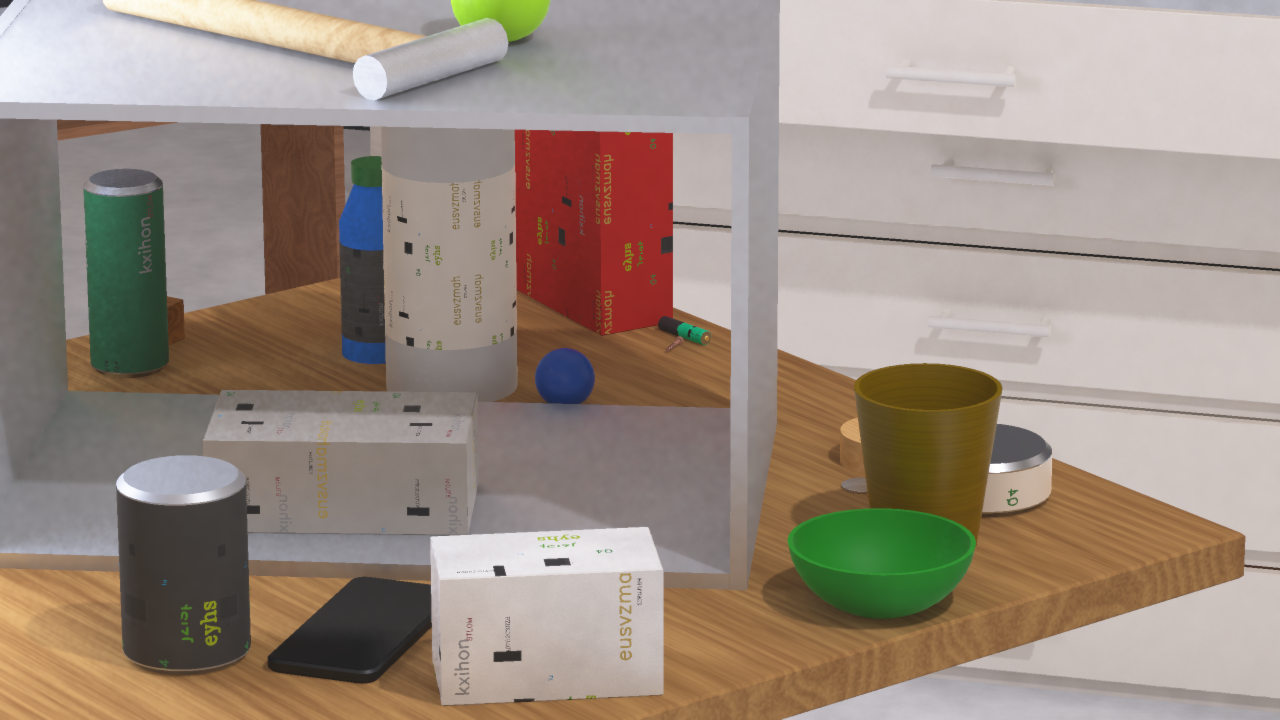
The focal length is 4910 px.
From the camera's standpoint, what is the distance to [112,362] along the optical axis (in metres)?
3.30

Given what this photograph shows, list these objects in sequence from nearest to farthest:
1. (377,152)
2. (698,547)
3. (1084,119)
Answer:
(698,547)
(1084,119)
(377,152)

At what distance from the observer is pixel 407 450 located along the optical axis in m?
2.98

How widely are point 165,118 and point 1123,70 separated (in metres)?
1.40

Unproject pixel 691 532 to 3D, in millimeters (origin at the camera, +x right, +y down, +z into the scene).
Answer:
(31, 105, 2999)

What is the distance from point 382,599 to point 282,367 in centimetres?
46.0

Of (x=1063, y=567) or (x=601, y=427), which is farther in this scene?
(x=601, y=427)

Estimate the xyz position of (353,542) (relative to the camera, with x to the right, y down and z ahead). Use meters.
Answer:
(-0.174, 0.111, 2.985)

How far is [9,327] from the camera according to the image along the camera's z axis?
3.06 meters

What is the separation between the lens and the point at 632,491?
3.07 m

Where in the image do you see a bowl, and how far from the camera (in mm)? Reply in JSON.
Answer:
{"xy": [881, 559], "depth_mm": 2947}

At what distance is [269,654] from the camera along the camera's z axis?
284.1 centimetres

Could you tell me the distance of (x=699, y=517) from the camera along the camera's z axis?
119.06 inches

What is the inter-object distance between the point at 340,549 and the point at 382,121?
0.28 metres

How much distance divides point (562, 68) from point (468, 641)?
0.39 metres

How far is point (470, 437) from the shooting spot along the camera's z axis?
3.01m

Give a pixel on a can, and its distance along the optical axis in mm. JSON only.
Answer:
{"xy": [126, 273], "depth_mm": 3281}

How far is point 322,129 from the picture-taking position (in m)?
4.51
